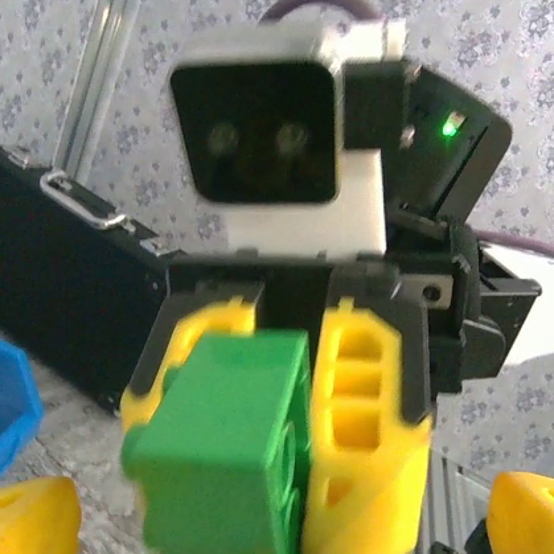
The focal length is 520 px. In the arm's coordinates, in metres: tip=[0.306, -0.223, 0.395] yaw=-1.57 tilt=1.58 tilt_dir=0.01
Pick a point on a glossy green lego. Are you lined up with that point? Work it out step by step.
Glossy green lego: at (221, 487)
Going straight down, the gripper lands at: (280, 504)
Gap right in the image ≈ -0.016 m
Gap up in the image ≈ -0.018 m (measured parallel to the ground, though from here the point appears above the landing spot)
Image right, in the arm's axes = (cos(yaw), sin(yaw)) = (cos(-1.57), sin(-1.57)) = (0.001, -1.000)
Image up, in the arm's axes = (-sin(yaw), cos(yaw)) = (1.000, 0.001)
Move = gap right * image right + gap up * image up = -0.016 * (0.001, -1.000) + (-0.018) * (1.000, 0.001) = (-0.018, 0.016) m
New position = tip + move = (0.306, -0.223) + (-0.018, 0.016) = (0.288, -0.207) m
Distance to move = sqrt((-0.018)^2 + 0.016^2) = 0.024 m
Lined up (within 0.02 m)? 0.024 >= 0.02, so no
